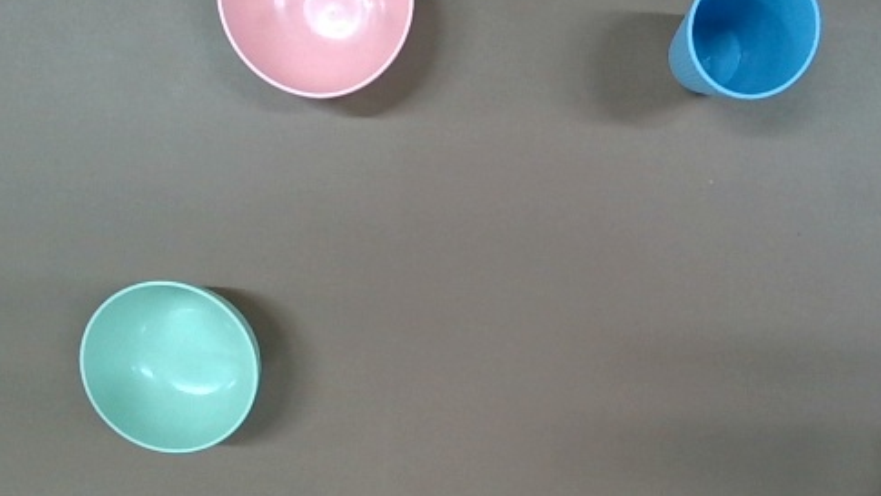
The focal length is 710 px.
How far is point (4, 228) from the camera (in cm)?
56.5
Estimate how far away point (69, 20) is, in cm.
53.4
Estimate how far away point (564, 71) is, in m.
0.542
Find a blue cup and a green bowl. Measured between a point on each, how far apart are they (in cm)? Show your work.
Blue cup: pixel (743, 42), depth ≈ 52.8 cm
Green bowl: pixel (171, 367), depth ≈ 58.2 cm
Difference across the image ≈ 52.1 cm
Depth difference = 58.2 - 52.8 = 5.4 cm
Straight-line distance = √(difference across the image² + depth difference²) = √(52.1² + 5.4²) = 52.4 cm
